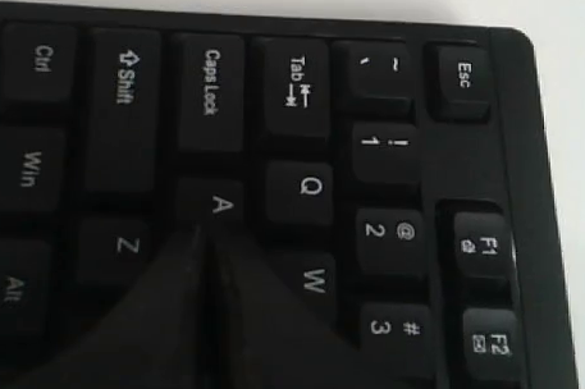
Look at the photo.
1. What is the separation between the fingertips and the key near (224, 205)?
20 mm
